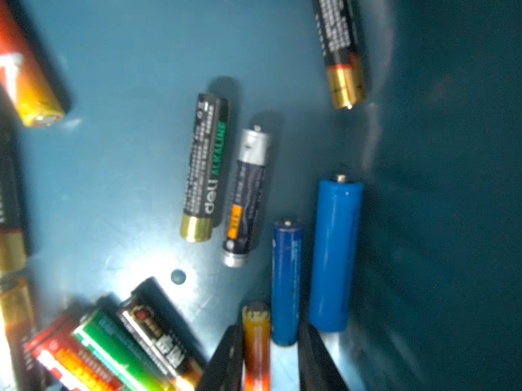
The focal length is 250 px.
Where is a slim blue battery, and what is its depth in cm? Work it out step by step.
Location: (288, 230)
Opposite edges: (282, 345), (288, 220)
Apparent size = √((288 − 282)² + (345 − 220)²) = 125 px
Real size ≈ 4.2 cm
Distance from the camera = focal length × real size / apparent size = 250 × 4.2 / 125 = 8.4 cm
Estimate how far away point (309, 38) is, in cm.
7.8
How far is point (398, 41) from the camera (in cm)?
7.8
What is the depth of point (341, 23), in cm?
7.3
